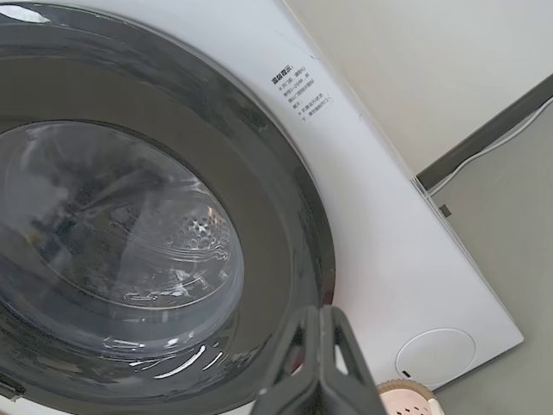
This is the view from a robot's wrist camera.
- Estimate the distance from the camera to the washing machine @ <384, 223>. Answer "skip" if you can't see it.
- 46.2 cm
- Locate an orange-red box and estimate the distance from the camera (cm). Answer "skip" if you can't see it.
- skip
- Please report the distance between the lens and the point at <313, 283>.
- 45.0 cm
